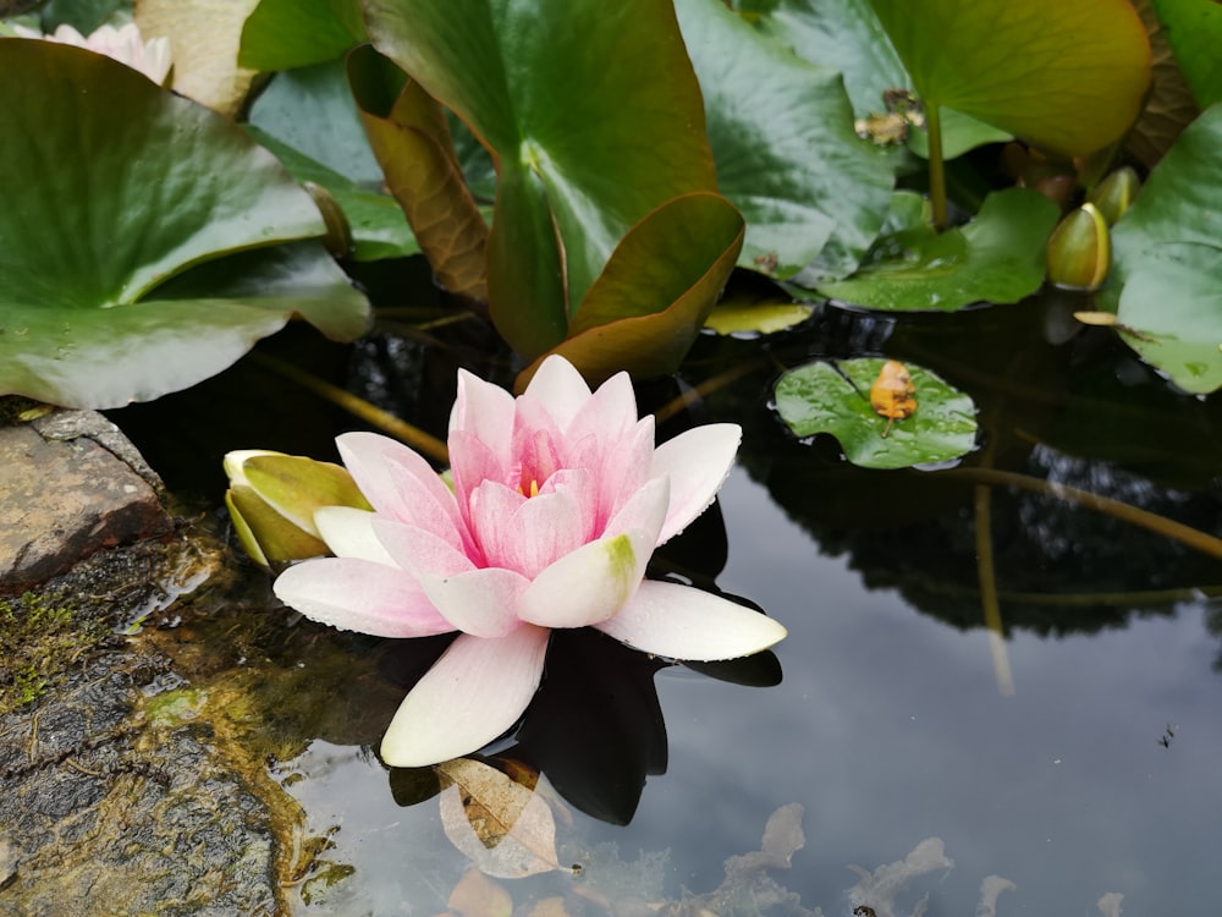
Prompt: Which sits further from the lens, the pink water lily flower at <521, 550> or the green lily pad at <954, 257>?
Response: The green lily pad is further.

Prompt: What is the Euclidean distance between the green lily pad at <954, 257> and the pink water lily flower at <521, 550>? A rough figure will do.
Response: About 28 centimetres.

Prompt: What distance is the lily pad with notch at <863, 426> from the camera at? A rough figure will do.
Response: The depth is 46 centimetres.

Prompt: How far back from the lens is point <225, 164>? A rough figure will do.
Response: About 48 centimetres.

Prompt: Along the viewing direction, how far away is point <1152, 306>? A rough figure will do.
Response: About 50 centimetres from the camera.

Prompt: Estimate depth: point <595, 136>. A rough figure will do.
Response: Point <595, 136> sits about 47 centimetres away.

